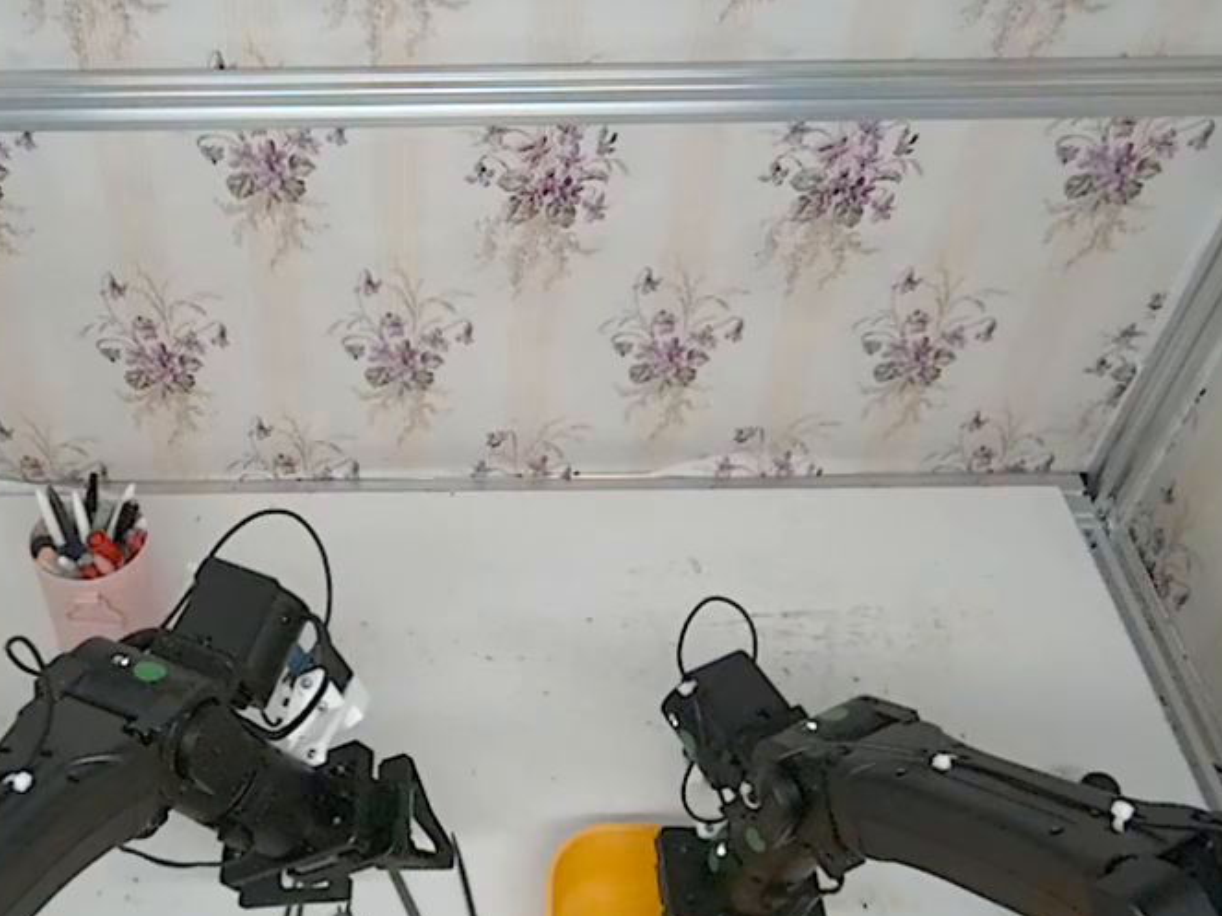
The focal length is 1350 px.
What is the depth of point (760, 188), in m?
1.059
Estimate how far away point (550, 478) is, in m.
1.277
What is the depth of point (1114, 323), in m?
1.149
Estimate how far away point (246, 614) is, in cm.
68.5
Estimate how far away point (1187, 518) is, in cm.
118.3
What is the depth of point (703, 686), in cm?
78.6
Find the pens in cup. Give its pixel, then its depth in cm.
(74, 537), 106.3 cm
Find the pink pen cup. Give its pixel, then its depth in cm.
(82, 612), 103.8 cm
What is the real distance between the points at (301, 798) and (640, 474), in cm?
64.8
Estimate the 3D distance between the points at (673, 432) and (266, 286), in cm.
39.5
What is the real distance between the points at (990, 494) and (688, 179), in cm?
43.7
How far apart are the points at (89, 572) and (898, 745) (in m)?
0.598
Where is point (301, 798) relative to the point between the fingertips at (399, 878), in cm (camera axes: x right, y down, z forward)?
-5.1, -6.0, -8.7
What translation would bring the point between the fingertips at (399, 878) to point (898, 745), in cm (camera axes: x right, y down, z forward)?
25.0, -9.5, -15.1
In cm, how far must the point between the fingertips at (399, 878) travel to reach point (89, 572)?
35.5
